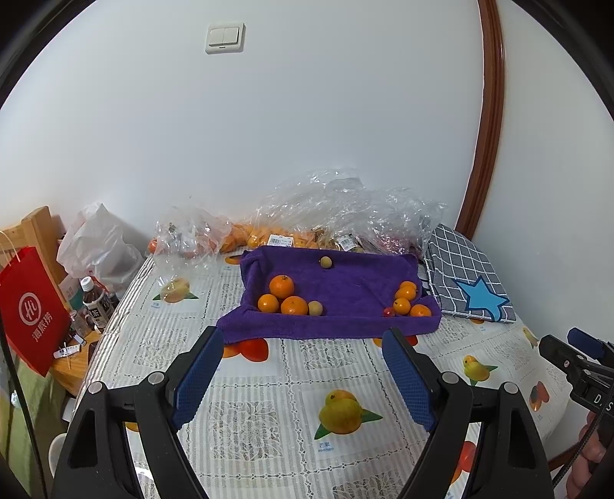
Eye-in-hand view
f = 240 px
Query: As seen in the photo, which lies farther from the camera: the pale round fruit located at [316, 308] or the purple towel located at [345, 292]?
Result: The purple towel.
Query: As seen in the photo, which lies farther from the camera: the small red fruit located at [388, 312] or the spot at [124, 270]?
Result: The spot at [124, 270].
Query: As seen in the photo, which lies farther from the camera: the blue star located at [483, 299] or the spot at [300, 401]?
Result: The blue star located at [483, 299].
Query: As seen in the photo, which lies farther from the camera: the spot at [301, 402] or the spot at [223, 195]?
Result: The spot at [223, 195].
